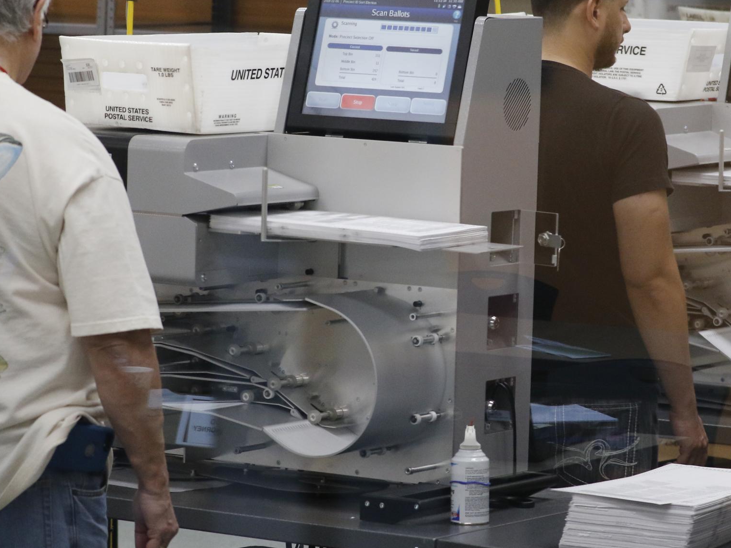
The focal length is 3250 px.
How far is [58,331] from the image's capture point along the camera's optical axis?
4.07 m

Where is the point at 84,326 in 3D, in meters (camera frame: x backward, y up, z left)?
(-4.01, -0.06, 0.35)

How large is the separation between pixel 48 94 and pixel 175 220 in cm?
234

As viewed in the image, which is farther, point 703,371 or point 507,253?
point 703,371

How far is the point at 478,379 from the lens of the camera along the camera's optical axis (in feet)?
16.6

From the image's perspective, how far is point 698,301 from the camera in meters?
6.41

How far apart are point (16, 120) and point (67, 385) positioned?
0.35 meters

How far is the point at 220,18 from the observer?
9.59 m

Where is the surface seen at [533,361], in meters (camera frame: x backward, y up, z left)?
(-5.27, -0.14, -0.27)

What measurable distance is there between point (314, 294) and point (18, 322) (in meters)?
1.13

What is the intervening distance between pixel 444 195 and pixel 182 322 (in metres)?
0.53

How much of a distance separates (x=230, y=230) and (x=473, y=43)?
47 cm

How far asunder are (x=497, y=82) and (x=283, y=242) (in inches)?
17.1

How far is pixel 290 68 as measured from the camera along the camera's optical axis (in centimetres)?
529

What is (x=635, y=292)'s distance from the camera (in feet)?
18.8

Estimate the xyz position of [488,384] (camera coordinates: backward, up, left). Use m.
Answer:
(-5.10, -0.17, -0.19)

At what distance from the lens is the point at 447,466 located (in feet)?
16.4

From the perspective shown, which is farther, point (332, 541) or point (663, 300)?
point (663, 300)

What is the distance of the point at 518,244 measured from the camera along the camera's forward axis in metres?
5.14

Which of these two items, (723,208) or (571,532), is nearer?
(571,532)

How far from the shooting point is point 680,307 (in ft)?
19.2
